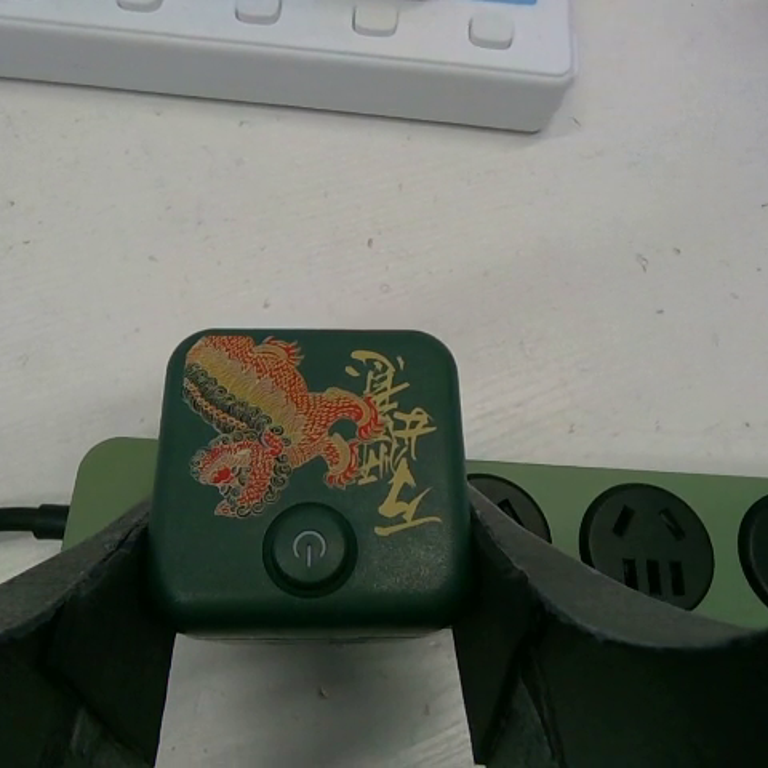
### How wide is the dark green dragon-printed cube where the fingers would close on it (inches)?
2.2

